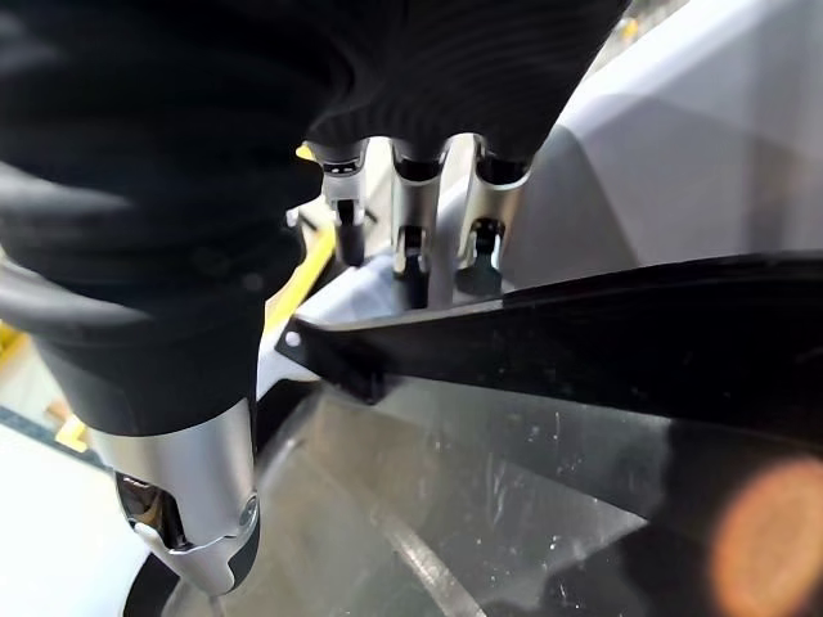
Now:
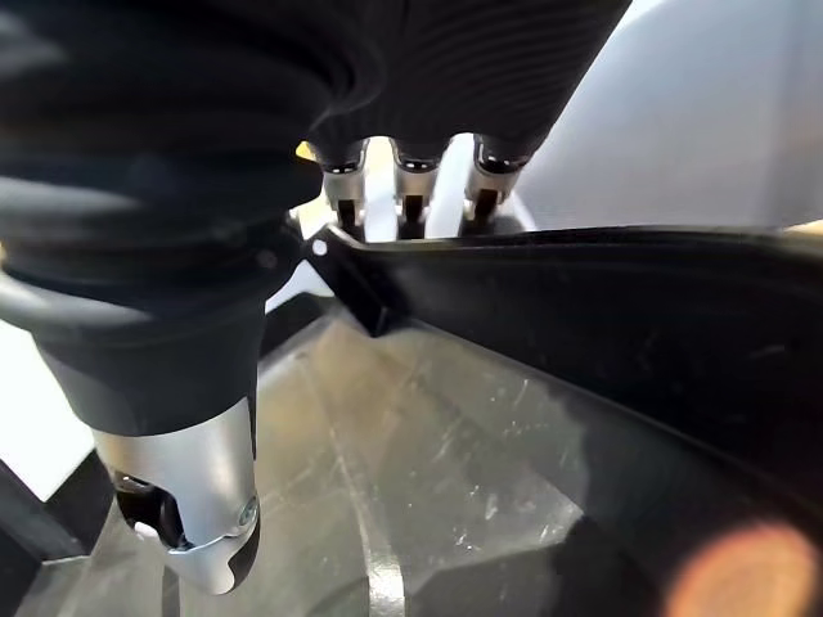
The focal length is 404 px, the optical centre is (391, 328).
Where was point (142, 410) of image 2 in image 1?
on the gripper
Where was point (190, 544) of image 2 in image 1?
on the gripper
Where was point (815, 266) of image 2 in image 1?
on the gripper
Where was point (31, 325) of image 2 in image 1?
on the gripper
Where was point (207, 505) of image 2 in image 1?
on the gripper
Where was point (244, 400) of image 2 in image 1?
on the gripper
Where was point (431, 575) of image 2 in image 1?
out of view
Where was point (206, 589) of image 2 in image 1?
on the gripper
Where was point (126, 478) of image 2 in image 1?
on the gripper
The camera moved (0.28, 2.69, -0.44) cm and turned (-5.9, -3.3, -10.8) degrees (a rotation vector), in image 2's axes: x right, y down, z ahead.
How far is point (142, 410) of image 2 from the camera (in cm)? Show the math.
Match in image 1: it moves with the camera, so can't triangulate
Depth by eye ≈ 6.5 cm
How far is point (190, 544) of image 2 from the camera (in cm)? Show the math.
Match in image 1: it moves with the camera, so can't triangulate
Depth by eye ≈ 8.2 cm
